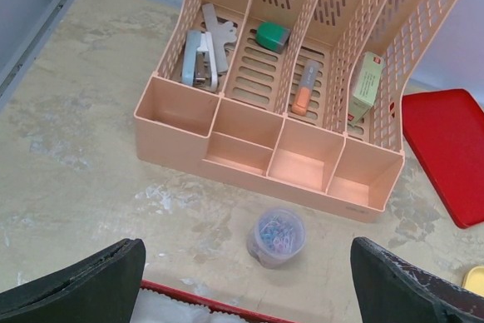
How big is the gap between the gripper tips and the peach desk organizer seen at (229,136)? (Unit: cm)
29.9 centimeters
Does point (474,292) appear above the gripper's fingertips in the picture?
no
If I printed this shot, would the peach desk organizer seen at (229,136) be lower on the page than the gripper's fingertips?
no
